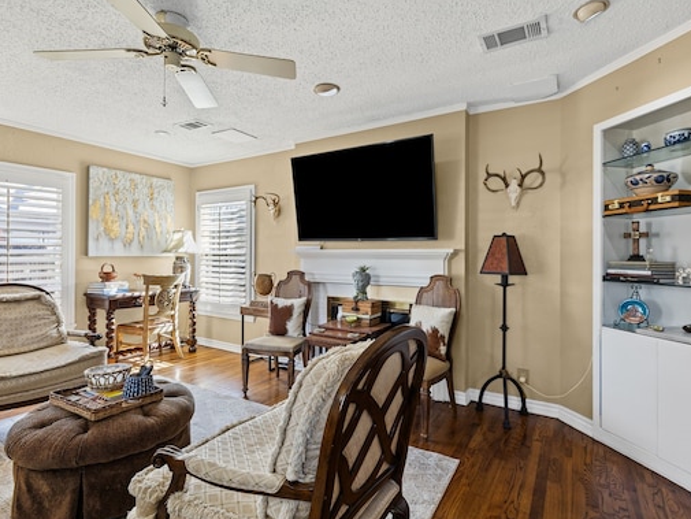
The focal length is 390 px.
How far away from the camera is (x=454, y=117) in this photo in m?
3.56

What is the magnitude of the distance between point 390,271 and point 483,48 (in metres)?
2.09

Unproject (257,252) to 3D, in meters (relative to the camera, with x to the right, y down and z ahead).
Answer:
(-1.16, -0.09, 5.17)

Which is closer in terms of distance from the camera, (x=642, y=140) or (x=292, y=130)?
(x=642, y=140)

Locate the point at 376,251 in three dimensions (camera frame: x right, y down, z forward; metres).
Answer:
(0.32, -0.08, 3.94)

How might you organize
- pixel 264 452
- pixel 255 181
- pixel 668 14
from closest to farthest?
pixel 264 452, pixel 668 14, pixel 255 181

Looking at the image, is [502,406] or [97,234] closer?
[502,406]

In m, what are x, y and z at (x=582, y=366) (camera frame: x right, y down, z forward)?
(1.86, 0.84, 3.04)

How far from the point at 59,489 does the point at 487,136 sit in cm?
384

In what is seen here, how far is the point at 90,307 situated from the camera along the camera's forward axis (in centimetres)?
459

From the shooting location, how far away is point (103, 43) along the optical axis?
253 centimetres

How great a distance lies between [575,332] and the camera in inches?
122

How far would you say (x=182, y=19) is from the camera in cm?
221

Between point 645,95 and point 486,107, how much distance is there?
1.23 metres

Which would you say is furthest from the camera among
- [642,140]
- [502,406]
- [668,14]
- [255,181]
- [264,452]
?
[255,181]

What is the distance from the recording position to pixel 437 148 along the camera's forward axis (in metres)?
3.66

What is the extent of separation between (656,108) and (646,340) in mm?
1486

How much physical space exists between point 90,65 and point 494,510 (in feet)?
12.7

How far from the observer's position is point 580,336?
3.05 meters

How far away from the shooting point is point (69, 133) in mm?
4412

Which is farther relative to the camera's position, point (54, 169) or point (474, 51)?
point (54, 169)

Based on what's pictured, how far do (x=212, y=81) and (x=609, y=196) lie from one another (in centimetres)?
315

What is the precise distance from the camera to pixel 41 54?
2065mm
